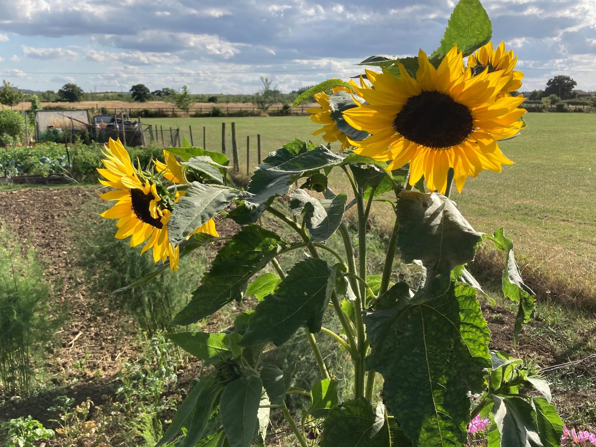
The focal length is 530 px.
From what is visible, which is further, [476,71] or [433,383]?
[476,71]

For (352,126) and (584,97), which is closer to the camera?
(352,126)

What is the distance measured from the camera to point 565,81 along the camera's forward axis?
2485 inches

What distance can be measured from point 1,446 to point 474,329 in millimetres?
3206

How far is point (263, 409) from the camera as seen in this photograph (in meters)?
1.20

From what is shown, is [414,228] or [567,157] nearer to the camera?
[414,228]

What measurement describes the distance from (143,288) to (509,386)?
3350mm

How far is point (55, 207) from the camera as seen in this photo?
10012 millimetres

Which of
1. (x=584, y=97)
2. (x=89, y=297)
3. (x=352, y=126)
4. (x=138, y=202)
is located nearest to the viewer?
(x=352, y=126)

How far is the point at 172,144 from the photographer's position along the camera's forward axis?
18330mm

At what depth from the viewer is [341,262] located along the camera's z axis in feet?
3.39

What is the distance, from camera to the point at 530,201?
10.3m

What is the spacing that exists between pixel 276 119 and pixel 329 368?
157 feet

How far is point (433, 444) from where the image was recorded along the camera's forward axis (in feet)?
2.49

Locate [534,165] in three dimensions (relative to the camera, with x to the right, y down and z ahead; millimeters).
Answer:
(7041, -1729, 15525)

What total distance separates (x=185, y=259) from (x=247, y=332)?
11.7 feet

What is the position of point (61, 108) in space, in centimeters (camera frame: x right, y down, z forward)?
(-2192, -1070, 4988)

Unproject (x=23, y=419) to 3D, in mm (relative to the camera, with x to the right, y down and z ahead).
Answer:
(-1571, 1124, 3083)

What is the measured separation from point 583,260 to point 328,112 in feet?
19.4

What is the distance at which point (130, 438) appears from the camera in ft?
10.5

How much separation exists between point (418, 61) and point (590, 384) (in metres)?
2.98

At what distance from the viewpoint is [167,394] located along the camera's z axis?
378 centimetres

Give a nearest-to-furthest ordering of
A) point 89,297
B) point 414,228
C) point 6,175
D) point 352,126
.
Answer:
1. point 414,228
2. point 352,126
3. point 89,297
4. point 6,175
